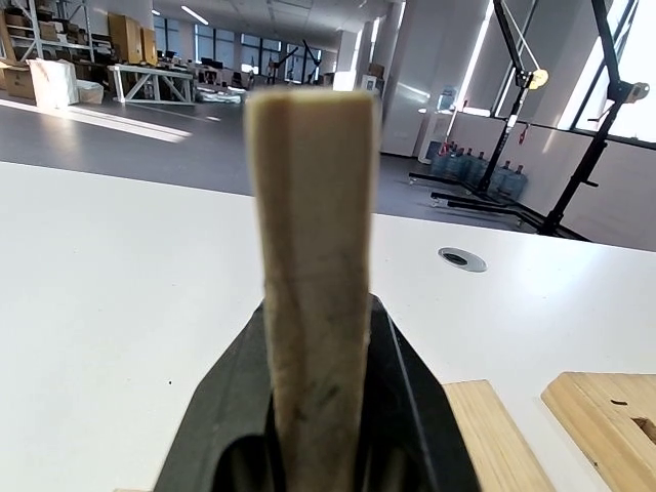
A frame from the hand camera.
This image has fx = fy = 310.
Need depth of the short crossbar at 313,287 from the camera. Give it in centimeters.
5.1
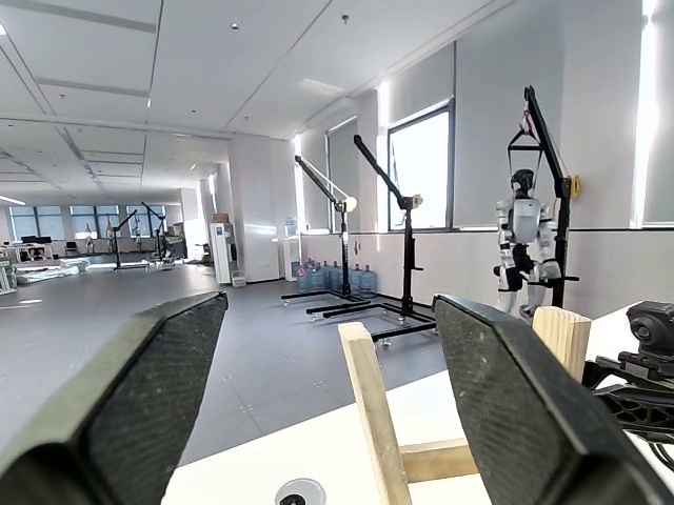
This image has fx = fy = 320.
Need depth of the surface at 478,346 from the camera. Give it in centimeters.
7.0
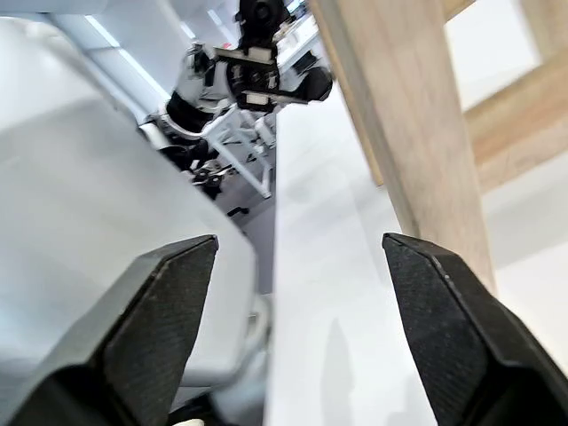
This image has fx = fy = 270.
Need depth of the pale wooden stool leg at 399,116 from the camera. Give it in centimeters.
9.6
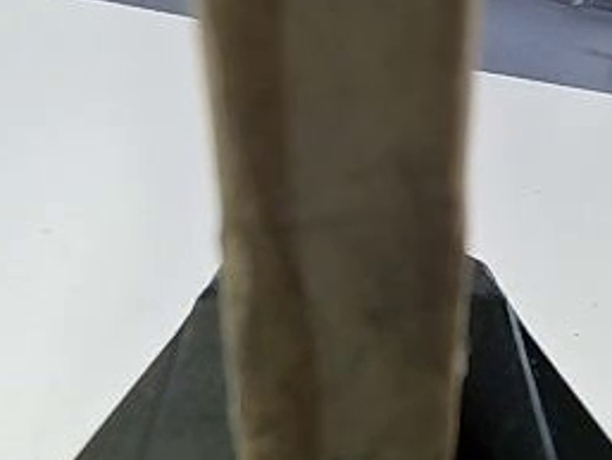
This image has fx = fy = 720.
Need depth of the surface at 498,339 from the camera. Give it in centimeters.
6.7
